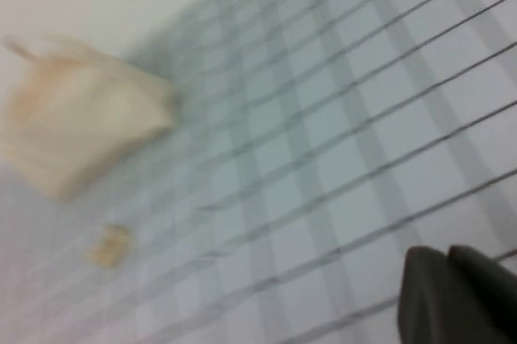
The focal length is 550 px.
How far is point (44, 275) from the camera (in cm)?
53.3
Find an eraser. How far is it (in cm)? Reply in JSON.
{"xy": [110, 245], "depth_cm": 49.9}
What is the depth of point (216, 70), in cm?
54.9
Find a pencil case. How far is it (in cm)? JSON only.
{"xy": [81, 127], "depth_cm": 56.7}
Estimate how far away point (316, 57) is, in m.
0.469
